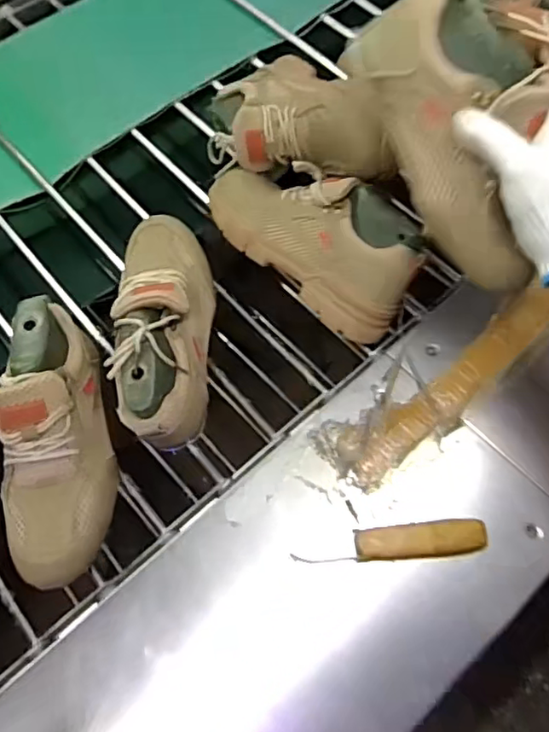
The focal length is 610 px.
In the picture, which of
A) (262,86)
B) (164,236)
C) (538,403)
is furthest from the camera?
(262,86)

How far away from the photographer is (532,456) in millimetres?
575

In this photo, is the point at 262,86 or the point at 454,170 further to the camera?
the point at 262,86

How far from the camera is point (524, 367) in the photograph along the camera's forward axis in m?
0.60

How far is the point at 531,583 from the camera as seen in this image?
51.6 centimetres

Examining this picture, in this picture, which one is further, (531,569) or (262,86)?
(262,86)

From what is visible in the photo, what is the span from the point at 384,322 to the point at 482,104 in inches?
9.28

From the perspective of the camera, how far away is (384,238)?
2.027ft

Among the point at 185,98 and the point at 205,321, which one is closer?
the point at 205,321

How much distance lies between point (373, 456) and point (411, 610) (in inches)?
5.38

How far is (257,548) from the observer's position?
0.54 meters

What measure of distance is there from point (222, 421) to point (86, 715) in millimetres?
527

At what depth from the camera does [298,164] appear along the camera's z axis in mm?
664

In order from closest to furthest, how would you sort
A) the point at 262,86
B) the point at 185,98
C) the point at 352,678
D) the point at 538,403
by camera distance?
the point at 352,678
the point at 538,403
the point at 262,86
the point at 185,98

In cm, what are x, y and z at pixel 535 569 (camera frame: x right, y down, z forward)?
(22.0, 17.1, 51.8)

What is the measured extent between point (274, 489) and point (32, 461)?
21.4cm

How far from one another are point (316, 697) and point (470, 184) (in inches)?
16.67

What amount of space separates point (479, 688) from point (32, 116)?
1.22 metres

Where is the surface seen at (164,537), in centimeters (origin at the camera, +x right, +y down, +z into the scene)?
(-10.2, 15.7, 56.5)

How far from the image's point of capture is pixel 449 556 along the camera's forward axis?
0.52 metres

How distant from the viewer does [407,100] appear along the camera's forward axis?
0.49m

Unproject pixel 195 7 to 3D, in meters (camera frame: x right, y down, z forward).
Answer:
(-0.121, -0.549, 0.921)

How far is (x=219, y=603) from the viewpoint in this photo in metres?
0.52
